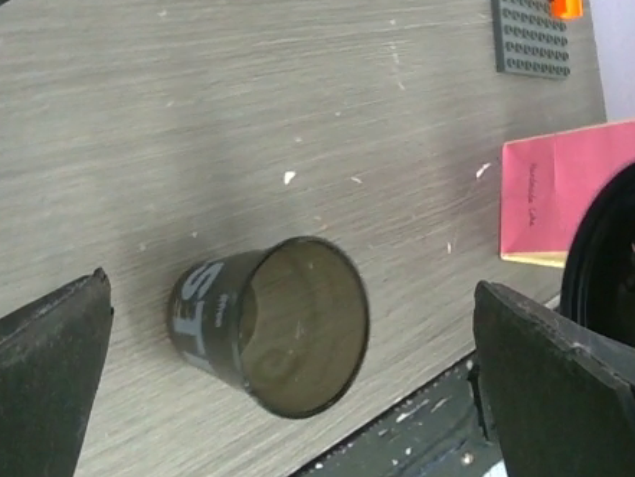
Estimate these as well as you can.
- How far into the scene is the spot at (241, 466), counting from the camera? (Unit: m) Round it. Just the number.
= 0.39
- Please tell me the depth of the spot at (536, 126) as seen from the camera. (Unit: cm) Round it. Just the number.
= 64
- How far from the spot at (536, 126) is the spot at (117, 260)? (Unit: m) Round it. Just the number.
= 0.47
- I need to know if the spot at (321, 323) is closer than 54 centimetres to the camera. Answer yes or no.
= Yes
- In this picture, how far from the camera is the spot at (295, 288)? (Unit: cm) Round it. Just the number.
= 36
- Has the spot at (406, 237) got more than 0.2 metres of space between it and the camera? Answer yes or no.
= Yes
